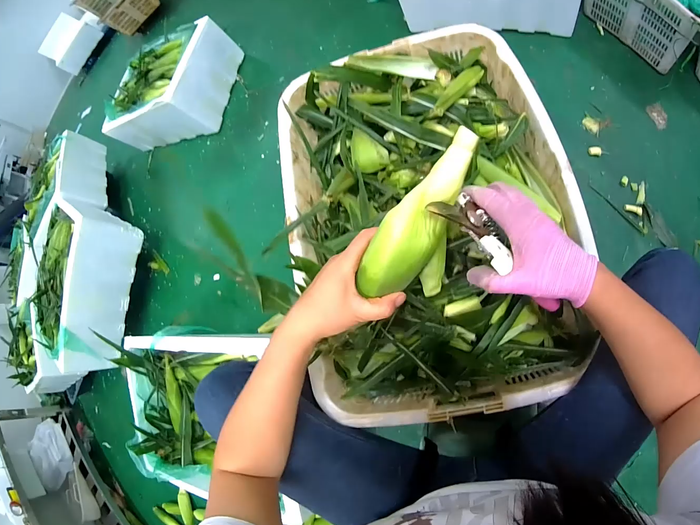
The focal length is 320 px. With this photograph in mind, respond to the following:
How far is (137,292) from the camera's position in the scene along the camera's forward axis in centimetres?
127.0

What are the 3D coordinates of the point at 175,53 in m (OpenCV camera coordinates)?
(-0.714, -0.859, 0.969)

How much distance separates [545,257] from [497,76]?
18.27 inches

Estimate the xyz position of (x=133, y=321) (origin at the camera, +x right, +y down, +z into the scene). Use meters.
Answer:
(-1.056, 0.289, 1.299)

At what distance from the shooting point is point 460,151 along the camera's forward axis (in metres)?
0.258

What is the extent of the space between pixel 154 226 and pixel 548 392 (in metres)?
1.536

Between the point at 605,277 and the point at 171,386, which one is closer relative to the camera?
the point at 605,277

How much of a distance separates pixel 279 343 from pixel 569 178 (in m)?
0.469

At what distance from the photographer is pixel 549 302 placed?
29.7cm

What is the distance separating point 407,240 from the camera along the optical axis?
0.294 metres

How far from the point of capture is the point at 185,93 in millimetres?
957

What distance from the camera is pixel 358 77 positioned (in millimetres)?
569

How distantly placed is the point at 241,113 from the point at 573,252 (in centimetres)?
125.1

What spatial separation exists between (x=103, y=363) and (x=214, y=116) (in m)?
1.100

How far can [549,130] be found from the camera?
41.4cm

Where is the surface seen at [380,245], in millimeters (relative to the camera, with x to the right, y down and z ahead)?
(29, -16, 314)

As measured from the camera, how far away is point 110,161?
1.584m

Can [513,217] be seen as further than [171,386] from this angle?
No

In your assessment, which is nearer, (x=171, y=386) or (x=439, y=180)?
(x=439, y=180)

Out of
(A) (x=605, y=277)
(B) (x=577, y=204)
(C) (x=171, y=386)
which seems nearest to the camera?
(A) (x=605, y=277)

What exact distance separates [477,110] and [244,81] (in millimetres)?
1069

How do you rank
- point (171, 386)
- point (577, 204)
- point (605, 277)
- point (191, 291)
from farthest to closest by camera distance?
1. point (191, 291)
2. point (171, 386)
3. point (577, 204)
4. point (605, 277)

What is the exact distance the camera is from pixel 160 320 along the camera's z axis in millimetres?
1211
